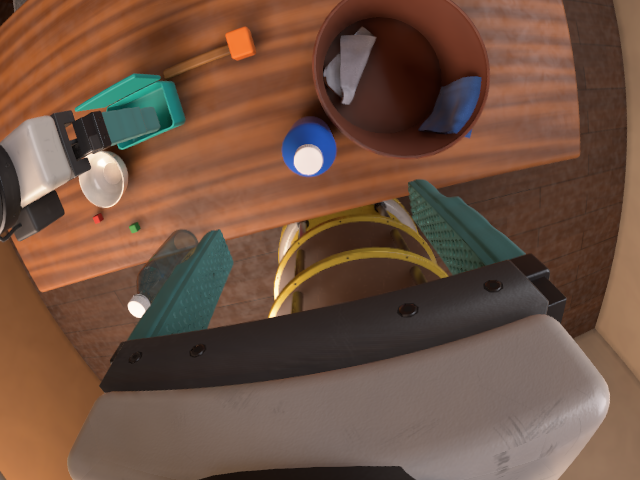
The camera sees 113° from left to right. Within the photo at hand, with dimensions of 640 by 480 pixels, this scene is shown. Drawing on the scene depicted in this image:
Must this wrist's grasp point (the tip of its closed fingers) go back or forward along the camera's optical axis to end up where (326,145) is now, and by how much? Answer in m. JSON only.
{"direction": "forward", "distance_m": 0.224}

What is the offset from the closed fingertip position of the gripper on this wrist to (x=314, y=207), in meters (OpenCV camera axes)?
(-0.009, -0.055, 0.450)

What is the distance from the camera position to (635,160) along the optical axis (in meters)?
1.218

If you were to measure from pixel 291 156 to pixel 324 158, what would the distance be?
4.3 centimetres

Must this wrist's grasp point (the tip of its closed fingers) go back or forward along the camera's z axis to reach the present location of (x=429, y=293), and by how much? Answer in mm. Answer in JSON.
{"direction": "back", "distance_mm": 115}

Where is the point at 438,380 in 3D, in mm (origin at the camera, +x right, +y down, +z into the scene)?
(20, 23, 48)

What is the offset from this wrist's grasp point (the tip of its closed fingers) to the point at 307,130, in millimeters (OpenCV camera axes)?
(-14, -134, 221)

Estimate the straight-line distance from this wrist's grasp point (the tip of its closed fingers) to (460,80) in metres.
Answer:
0.413

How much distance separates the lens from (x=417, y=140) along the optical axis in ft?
1.626

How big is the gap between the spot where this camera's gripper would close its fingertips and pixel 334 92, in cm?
42.9

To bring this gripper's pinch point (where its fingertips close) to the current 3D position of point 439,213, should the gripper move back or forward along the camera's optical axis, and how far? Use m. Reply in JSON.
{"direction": "back", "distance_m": 0.055}

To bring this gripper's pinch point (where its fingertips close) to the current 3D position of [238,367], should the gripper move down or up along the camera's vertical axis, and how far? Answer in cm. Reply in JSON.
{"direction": "down", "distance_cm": 3.7}

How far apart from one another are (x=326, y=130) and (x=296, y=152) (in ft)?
0.263

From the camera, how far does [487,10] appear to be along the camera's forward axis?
18.12 inches

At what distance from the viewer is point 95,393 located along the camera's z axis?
6.150 feet

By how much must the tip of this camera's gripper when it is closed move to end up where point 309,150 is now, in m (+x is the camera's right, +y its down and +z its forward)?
(-0.010, -0.093, 0.177)

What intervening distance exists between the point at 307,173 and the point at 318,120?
0.166 m

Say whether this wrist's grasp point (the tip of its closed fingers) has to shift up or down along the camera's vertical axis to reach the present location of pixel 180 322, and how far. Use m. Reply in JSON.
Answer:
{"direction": "down", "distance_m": 0.042}

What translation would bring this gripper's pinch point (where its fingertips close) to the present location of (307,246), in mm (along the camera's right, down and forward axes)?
(-37, 30, 820)

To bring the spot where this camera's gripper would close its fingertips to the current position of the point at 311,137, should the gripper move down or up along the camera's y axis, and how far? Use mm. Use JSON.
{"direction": "up", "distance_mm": 122}
